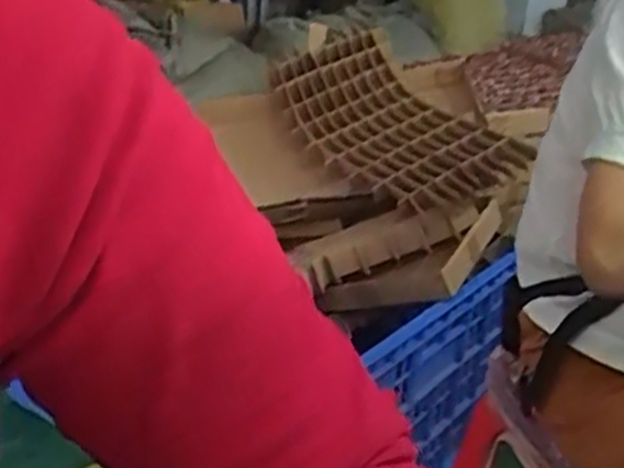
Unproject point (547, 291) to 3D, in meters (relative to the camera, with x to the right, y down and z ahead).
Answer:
(0.271, 0.066, 0.945)

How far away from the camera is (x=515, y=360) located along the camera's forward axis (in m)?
1.096

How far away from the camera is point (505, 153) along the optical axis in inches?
61.05

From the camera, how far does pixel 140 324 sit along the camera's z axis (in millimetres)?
262

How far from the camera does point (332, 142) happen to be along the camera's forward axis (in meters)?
1.678

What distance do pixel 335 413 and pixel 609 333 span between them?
617 millimetres

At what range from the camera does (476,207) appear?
5.093ft

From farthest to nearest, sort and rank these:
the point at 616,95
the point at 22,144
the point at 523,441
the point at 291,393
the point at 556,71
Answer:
the point at 556,71 > the point at 523,441 > the point at 616,95 > the point at 291,393 > the point at 22,144

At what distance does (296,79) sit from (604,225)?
1.211 meters

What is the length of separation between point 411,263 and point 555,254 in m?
0.639

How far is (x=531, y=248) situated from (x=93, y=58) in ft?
2.636

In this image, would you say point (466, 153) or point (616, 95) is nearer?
point (616, 95)

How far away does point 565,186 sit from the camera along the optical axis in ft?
2.809

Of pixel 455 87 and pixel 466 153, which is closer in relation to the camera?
pixel 466 153

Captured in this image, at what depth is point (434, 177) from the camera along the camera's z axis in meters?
1.523

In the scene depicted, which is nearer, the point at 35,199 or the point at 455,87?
the point at 35,199

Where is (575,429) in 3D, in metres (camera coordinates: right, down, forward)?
(0.307, 0.228, 0.960)

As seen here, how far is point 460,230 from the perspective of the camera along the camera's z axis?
1.553 meters

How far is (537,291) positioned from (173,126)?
76.9 cm

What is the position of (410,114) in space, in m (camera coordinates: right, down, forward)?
(0.198, -0.240, 1.661)

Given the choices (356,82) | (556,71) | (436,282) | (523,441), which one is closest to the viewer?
(523,441)

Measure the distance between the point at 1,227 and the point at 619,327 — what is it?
30.00 inches

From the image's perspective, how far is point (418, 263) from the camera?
153.9 cm
